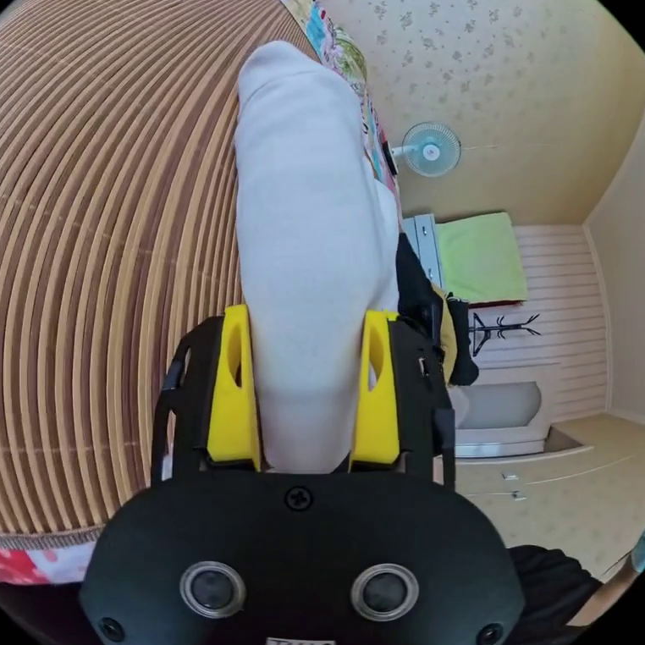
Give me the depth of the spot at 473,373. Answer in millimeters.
725 millimeters.
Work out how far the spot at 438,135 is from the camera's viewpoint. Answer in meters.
1.120 meters.
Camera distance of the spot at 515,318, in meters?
2.155 meters.
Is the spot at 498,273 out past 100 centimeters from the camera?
Yes.
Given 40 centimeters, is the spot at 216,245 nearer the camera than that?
Yes.
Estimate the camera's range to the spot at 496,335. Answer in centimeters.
221.6 centimeters.
